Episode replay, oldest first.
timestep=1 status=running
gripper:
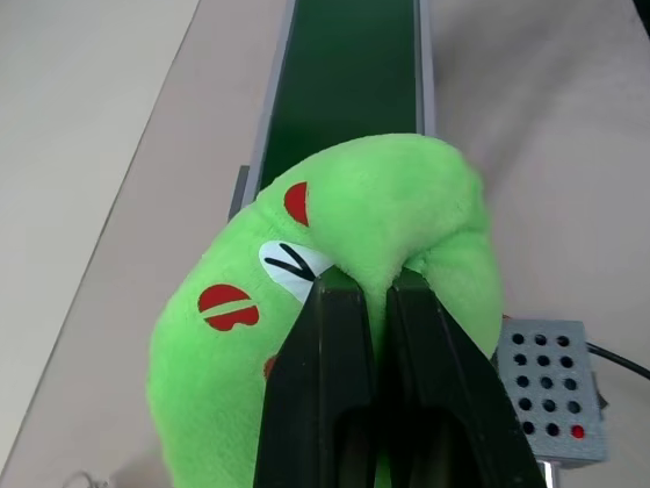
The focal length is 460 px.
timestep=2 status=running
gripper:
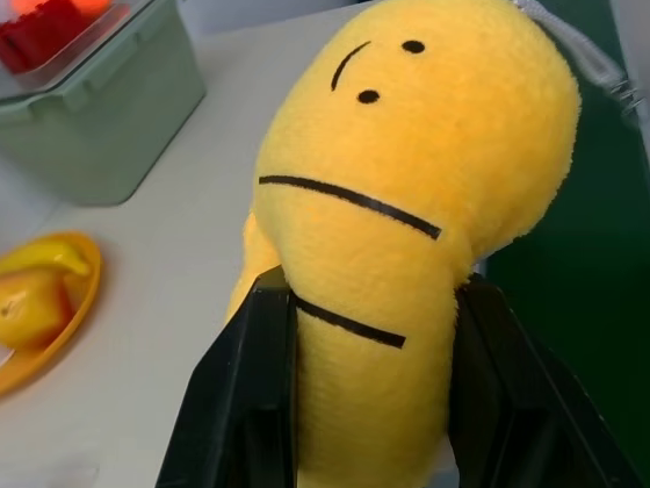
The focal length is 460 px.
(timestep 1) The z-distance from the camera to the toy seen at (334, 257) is 4 inches.
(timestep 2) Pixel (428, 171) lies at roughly 3 inches from the camera.
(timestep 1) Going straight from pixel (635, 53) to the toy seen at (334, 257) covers 14 inches.
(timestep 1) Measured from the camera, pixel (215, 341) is 4 inches away.
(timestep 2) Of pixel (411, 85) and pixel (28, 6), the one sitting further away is pixel (28, 6).
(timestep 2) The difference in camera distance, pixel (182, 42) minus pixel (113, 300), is 7 inches.
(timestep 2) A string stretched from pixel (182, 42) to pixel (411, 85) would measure 24 inches.
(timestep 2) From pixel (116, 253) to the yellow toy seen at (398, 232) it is 18 inches.
